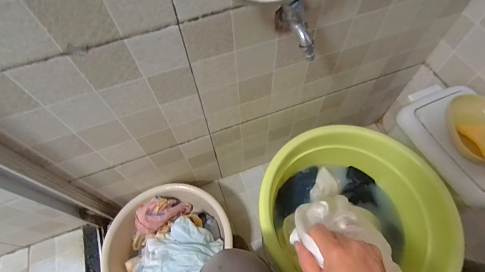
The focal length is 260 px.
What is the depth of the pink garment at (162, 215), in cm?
75.8
